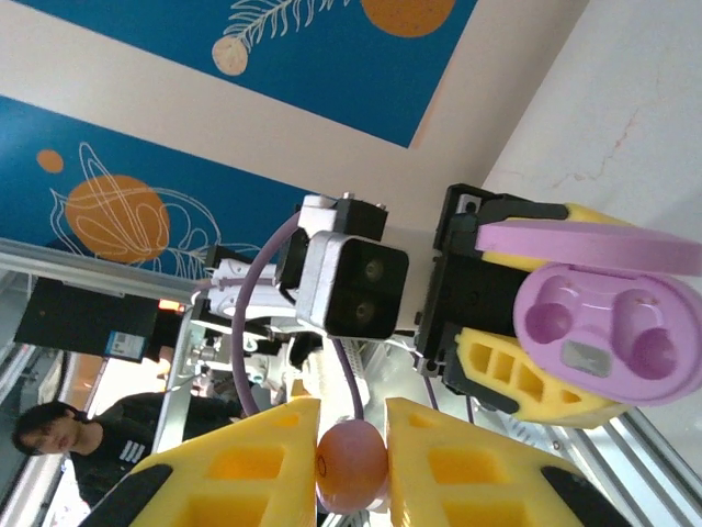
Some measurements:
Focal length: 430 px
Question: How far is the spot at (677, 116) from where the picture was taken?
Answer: 434 mm.

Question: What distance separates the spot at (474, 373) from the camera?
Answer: 173 mm.

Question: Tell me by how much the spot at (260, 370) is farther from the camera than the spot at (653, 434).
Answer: Around 1038 mm, I think.

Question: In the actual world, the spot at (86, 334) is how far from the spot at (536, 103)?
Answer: About 903 mm apart.

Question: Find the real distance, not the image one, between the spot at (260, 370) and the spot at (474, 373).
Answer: I get 1331 mm.

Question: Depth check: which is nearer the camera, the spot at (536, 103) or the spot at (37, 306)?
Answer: The spot at (536, 103) is in front.

